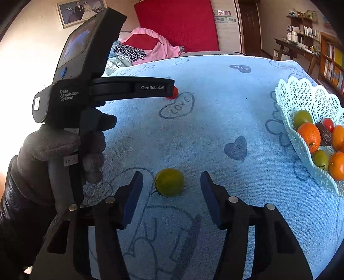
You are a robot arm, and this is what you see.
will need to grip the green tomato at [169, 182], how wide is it 30 mm.
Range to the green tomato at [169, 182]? 122 mm.
